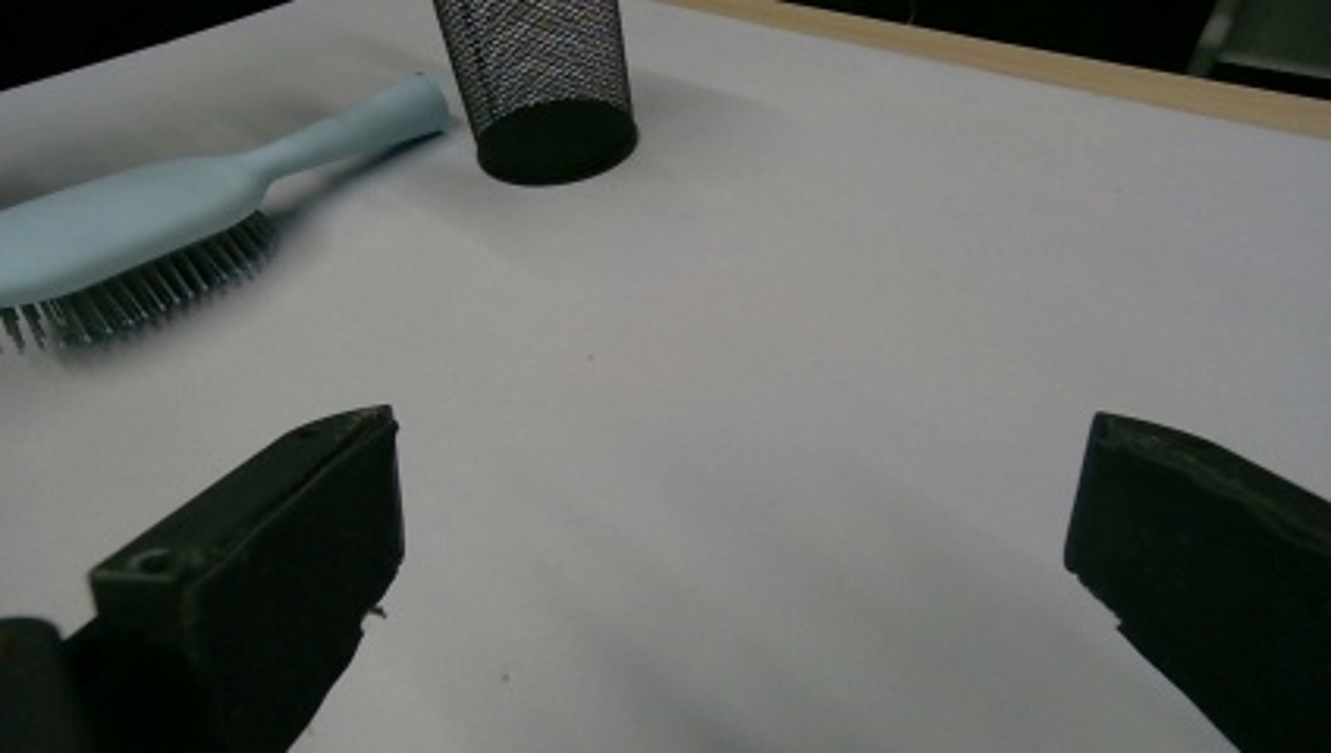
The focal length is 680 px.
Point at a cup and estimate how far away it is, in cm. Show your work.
Location: (535, 48)
Endpoints: (463, 97), (625, 74)
Size in pixels = √((625 - 463)² + (97 - 74)²) = 164 px
True size ≈ 7.5 cm
Distance = focal length × true size / size in pixels = 680 × 7.5 / 164 = 31.1 cm
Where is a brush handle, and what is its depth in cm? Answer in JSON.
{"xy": [400, 117], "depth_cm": 34.7}
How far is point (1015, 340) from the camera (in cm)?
22.3
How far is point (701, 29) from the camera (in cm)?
44.4
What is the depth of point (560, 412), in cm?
22.2
